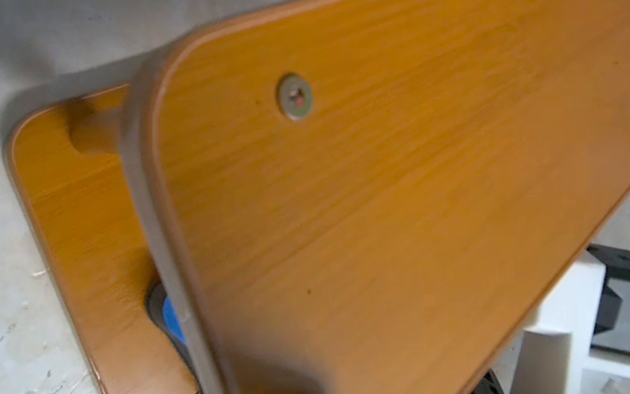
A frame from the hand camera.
(1) Tell me how far it is between the surface at x=578, y=203 and the surface at x=290, y=303. No need to be exact.
Solution: 12 centimeters
(2) What is the direct line distance between the surface at x=201, y=74 and the surface at x=400, y=258? No need to be exact.
Solution: 6 centimeters
(3) Is the separation between the surface at x=290, y=303 and the camera under 20 centimeters? True or false?
Solution: True
(4) How far off is the surface at x=547, y=26 from the surface at x=308, y=296? No need to be exact.
Solution: 11 centimeters
(5) What depth would a depth sensor at the camera report for the surface at x=400, y=258? No need to be exact.
Solution: 11 centimeters
